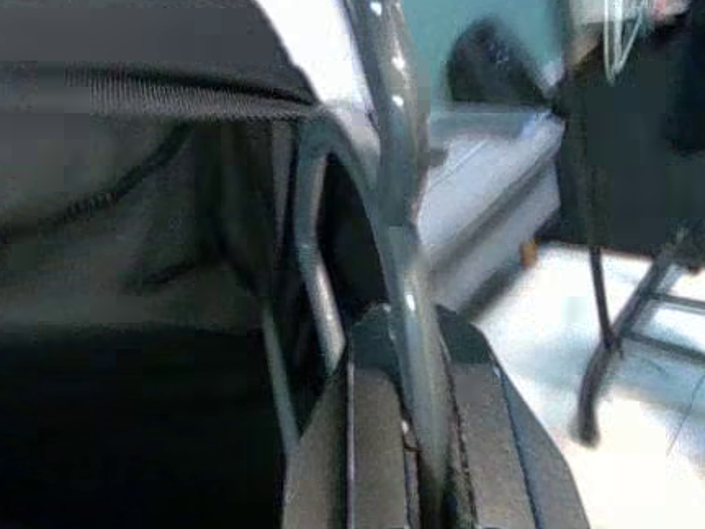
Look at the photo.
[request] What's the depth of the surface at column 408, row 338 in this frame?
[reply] approx. 0.075 meters
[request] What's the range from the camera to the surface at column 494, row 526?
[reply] approx. 0.065 meters
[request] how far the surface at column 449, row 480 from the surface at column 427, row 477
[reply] approx. 0.002 meters
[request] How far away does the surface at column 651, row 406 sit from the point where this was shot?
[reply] approx. 1.036 meters
